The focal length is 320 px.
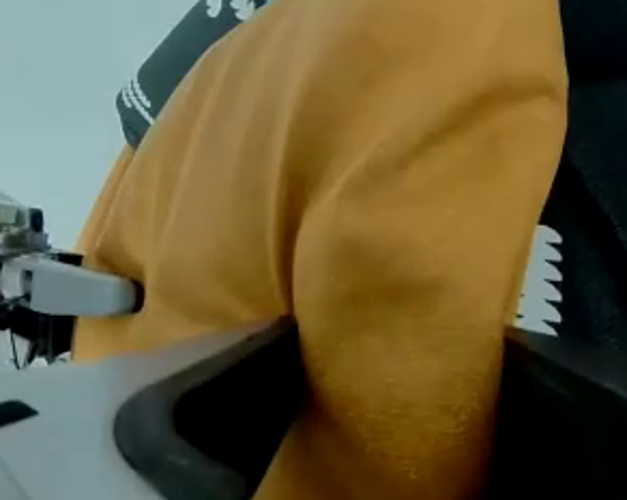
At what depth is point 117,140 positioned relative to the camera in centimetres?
112.2

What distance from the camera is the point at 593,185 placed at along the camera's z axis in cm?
21.7

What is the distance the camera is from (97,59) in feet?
2.605

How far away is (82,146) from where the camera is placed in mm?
1131

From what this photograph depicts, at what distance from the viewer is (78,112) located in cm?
111.8

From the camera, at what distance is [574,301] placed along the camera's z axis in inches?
8.22

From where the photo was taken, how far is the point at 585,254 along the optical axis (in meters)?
0.211
